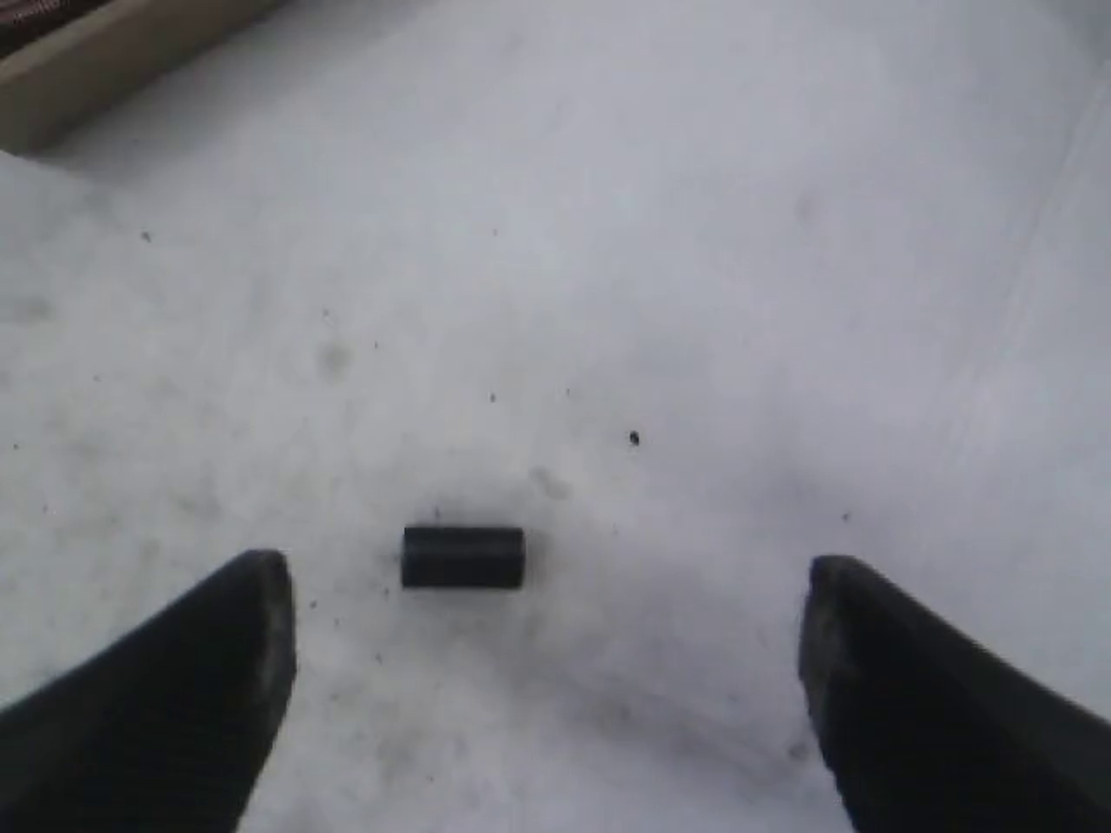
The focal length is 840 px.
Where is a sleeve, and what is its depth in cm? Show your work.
Location: (464, 556)
Opposite edges: (401, 557), (525, 557)
Size in the image = 525 - 401 = 124 px
True size ≈ 3.3 cm
Depth = focal length * true size / size in the image = 840 * 3.3 / 124 = 22.4 cm
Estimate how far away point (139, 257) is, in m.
0.235
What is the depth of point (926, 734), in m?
0.087
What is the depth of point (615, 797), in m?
0.246
